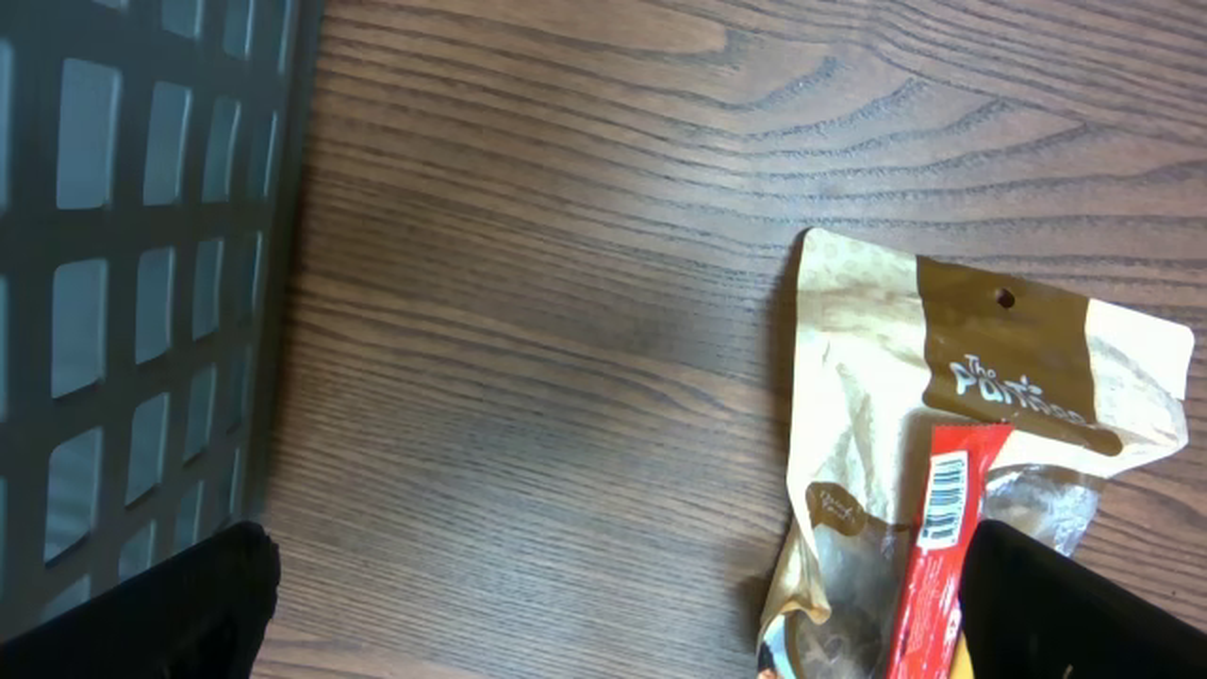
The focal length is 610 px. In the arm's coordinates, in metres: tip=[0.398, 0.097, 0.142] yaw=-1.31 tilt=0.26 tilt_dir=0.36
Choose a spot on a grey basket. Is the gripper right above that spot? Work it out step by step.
Grey basket: pixel (157, 85)
Spot straight below the gripper: (614, 352)
Offset right in the picture ≈ -0.106 m
Offset up in the picture ≈ 0.081 m
Picture right, in the arm's axes = (cos(yaw), sin(yaw)) = (cos(-1.31), sin(-1.31)) = (0.258, -0.966)
Picture up, in the arm's axes = (-sin(yaw), cos(yaw)) = (0.966, 0.258)
Move = offset right × picture right + offset up × picture up = -0.106 × (0.258, -0.966) + 0.081 × (0.966, 0.258) = (0.051, 0.123) m
New position = tip + move = (0.398, 0.097) + (0.051, 0.123) = (0.449, 0.220) m
Length of the move = √(0.051² + 0.123²) = 0.133 m
Lined up (within 0.02 m)? 0.133 ≥ 0.02, so no
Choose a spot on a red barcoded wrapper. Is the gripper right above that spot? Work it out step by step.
Red barcoded wrapper: pixel (966, 446)
Spot straight below the gripper: (614, 352)
Offset right in the picture ≈ 0.116 m
Offset up in the picture ≈ -0.021 m
Picture right, in the arm's axes = (cos(yaw), sin(yaw)) = (cos(-1.31), sin(-1.31)) = (0.258, -0.966)
Picture up, in the arm's axes = (-sin(yaw), cos(yaw)) = (0.966, 0.258)
Move = offset right × picture right + offset up × picture up = 0.116 × (0.258, -0.966) + (-0.021) × (0.966, 0.258) = (0.010, -0.117) m
New position = tip + move = (0.398, 0.097) + (0.010, -0.117) = (0.408, -0.020) m
Length of the move = √(0.010² + (-0.117)²) = 0.117 m
Lined up (within 0.02 m)? 0.117 ≥ 0.02, so no
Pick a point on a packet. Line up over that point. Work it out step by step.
Packet: pixel (940, 342)
Spot straight below the gripper: (614, 352)
Offset right in the picture ≈ 0.112 m
Offset up in the picture ≈ 0.010 m
Picture right, in the arm's axes = (cos(yaw), sin(yaw)) = (cos(-1.31), sin(-1.31)) = (0.258, -0.966)
Picture up, in the arm's axes = (-sin(yaw), cos(yaw)) = (0.966, 0.258)
Move = offset right × picture right + offset up × picture up = 0.112 × (0.258, -0.966) + 0.010 × (0.966, 0.258) = (0.039, -0.106) m
New position = tip + move = (0.398, 0.097) + (0.039, -0.106) = (0.437, -0.009) m
Length of the move = √(0.039² + (-0.106)²) = 0.113 m
Lined up before moving (within 0.02 m)? 0.113 ≥ 0.02, so no
